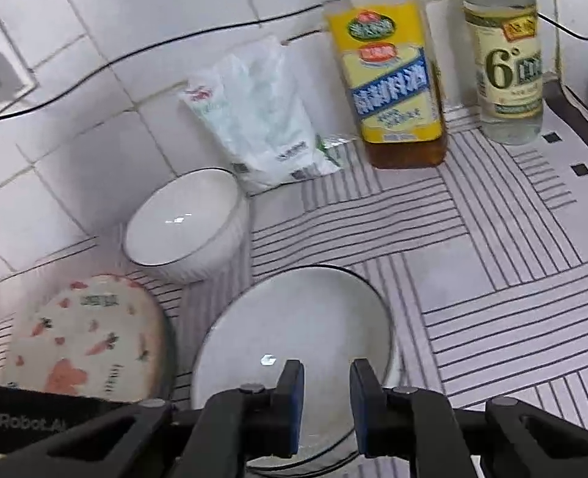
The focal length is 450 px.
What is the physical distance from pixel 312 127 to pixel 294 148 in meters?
0.03

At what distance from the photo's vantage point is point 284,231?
41.9 centimetres

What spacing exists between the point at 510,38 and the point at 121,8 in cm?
34.5

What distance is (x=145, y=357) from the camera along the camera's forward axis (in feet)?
1.09

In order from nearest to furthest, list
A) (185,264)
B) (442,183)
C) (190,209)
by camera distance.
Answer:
1. (185,264)
2. (442,183)
3. (190,209)

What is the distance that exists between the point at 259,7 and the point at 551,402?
395 millimetres

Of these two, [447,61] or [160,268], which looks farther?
[447,61]

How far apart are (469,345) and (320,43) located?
1.004 ft

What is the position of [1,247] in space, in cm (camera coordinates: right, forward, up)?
(-40.4, 53.8, -0.6)

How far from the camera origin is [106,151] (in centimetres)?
47.0

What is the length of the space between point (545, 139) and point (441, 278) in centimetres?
20.0

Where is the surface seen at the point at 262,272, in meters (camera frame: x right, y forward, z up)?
(-0.027, 0.391, -0.029)

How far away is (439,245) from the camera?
347mm

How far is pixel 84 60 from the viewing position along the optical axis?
398 mm

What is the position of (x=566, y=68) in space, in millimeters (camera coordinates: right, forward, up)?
(311, 436, 203)

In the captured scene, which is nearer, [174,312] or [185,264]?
[185,264]

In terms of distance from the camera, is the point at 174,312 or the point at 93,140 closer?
the point at 174,312

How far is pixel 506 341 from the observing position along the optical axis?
0.891 feet

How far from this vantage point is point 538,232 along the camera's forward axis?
1.055 ft

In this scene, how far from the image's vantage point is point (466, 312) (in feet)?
0.98

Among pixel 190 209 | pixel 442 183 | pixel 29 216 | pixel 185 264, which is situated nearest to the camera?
pixel 185 264

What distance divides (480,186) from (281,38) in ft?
0.76

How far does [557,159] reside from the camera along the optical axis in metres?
0.37
